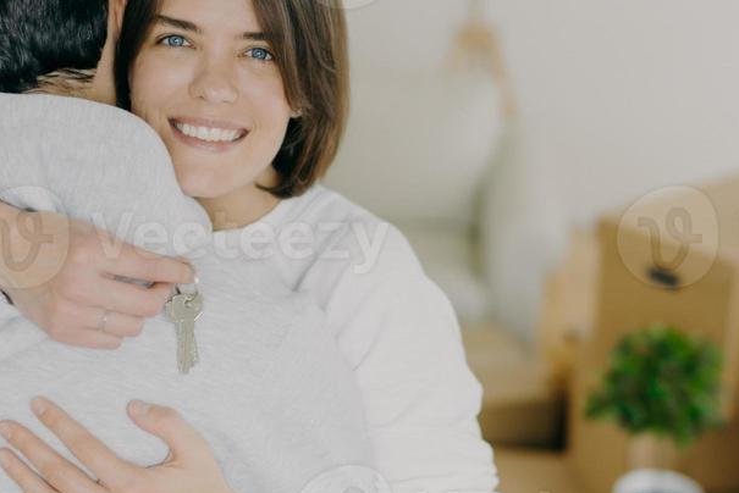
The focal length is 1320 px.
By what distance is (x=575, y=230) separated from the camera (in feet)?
14.4

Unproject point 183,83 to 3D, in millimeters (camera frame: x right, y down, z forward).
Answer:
(-140, -123, 1009)

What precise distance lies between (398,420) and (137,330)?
0.23m

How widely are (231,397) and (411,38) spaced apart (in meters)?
3.84

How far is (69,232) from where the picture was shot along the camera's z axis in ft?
2.62

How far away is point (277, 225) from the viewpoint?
3.48ft

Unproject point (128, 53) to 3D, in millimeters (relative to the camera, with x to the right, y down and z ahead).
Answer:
(-184, -148, 1021)

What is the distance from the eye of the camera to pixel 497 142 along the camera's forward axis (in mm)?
3271

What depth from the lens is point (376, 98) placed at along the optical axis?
10.8ft

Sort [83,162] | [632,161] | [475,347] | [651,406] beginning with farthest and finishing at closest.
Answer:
[632,161]
[475,347]
[651,406]
[83,162]

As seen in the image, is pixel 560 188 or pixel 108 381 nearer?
pixel 108 381

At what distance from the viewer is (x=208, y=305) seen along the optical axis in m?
0.81

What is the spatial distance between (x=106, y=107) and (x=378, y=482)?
0.32 metres

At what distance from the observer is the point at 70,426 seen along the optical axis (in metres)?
0.81

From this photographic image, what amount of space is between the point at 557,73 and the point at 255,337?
364 cm

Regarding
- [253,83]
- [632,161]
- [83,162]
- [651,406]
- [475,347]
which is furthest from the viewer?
[632,161]

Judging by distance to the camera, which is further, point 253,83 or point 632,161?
point 632,161

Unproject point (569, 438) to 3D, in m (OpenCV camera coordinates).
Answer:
(0.38, 0.36, 2.45)

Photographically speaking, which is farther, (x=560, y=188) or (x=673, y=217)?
(x=560, y=188)

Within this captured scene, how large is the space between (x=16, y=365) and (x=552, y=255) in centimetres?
223

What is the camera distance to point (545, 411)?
2565mm

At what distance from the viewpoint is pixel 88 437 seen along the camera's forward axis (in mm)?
815

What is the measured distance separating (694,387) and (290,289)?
125cm
